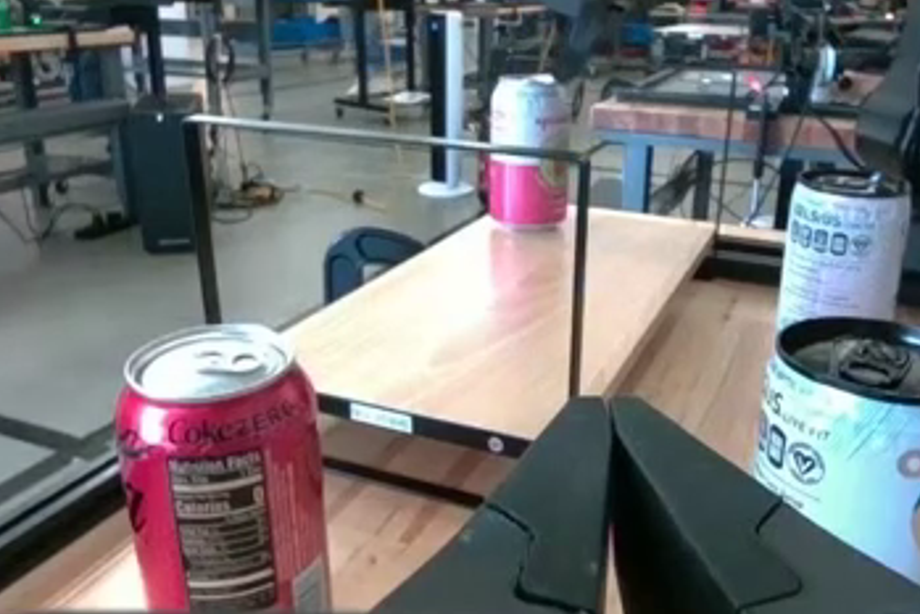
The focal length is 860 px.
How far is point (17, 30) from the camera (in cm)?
311.9
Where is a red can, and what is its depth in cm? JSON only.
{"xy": [220, 444], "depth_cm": 26.4}
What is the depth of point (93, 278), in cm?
315.1
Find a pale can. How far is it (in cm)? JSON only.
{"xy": [876, 430], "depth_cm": 20.6}
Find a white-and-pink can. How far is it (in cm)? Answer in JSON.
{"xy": [531, 109], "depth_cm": 66.6}
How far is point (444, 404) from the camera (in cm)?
42.8
